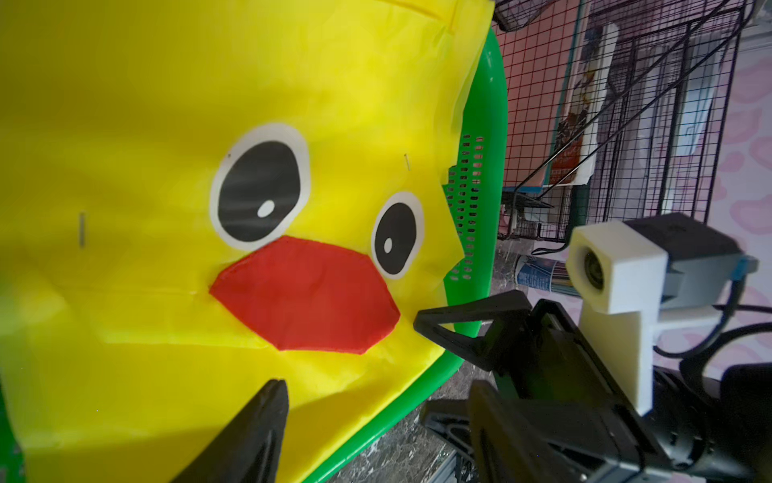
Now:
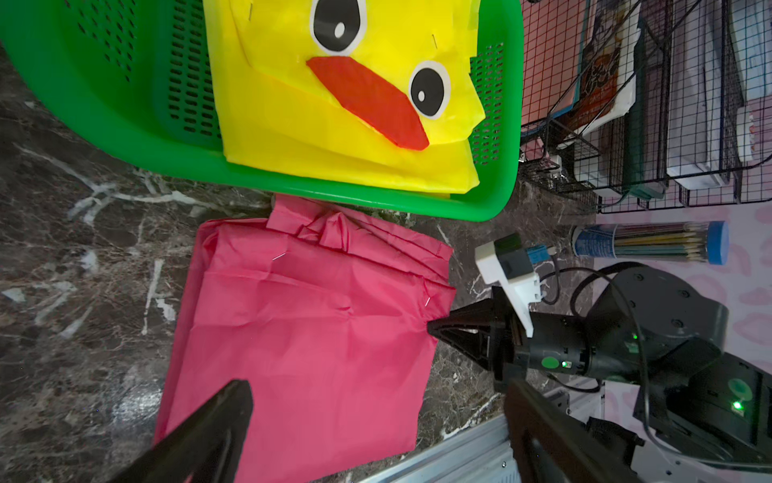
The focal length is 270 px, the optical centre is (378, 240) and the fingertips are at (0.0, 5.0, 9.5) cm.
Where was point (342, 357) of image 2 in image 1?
out of view
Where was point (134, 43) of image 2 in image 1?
out of view
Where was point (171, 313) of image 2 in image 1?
out of view
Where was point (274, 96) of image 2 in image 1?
[152, 379]
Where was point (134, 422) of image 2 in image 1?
out of view
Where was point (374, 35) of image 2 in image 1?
[323, 192]
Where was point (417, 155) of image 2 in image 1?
[387, 344]
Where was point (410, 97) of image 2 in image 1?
[374, 254]
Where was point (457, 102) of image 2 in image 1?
[432, 240]
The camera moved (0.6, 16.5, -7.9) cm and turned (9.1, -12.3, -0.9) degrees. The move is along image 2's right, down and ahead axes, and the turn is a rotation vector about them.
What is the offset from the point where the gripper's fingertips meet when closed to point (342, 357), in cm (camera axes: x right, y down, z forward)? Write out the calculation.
Same point in image 1: out of view, so can't triangulate
Depth by eye ≈ 28.4 cm
Right of the camera ≈ -3.8 cm
Down from the camera ≈ 11.5 cm
Offset = (right, down, depth) - fingertips = (-3.8, 11.5, 28.4) - (0.0, 5.0, 9.5) = (-3.8, 6.5, 18.9) cm
Between the fingers? no
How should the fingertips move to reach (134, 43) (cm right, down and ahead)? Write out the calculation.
Same point in image 1: out of view, so can't triangulate
Depth by eye ≈ 18.3 cm
Right of the camera ≈ -16.6 cm
Down from the camera ≈ -12.6 cm
Offset = (right, down, depth) - fingertips = (-16.6, -12.6, 18.3) - (0.0, 5.0, 9.5) = (-16.6, -17.6, 8.8) cm
Between the fingers? no
